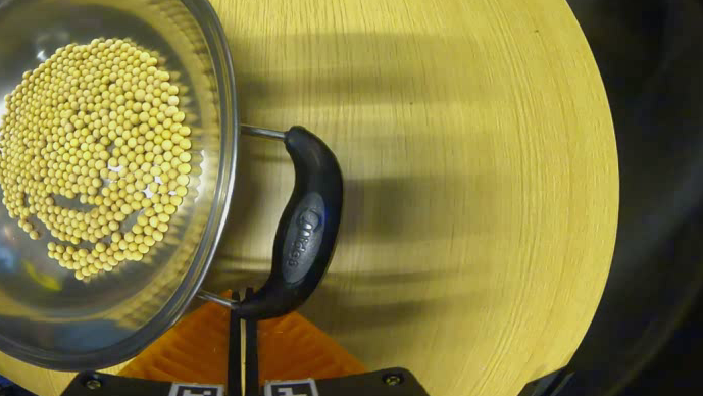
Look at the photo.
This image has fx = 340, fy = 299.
The actual distance between point (279, 360) and point (14, 305) is close to 18.7 cm.
The vector from point (200, 86) to point (392, 373) has a length of 17.1 cm.
As the crow flies, point (99, 279) to point (257, 65) is 17.7 cm.
Out of point (392, 373) and point (14, 305), closest to the camera is point (392, 373).
Of point (279, 360) and point (93, 182), the one farther from the camera is point (93, 182).
In this image, the depth of point (99, 279) is roughly 14.7 cm.
The distance between the lens and point (257, 65) is 17.0 cm.
Along the camera's viewing axis, point (200, 86) is 15.1 cm out.
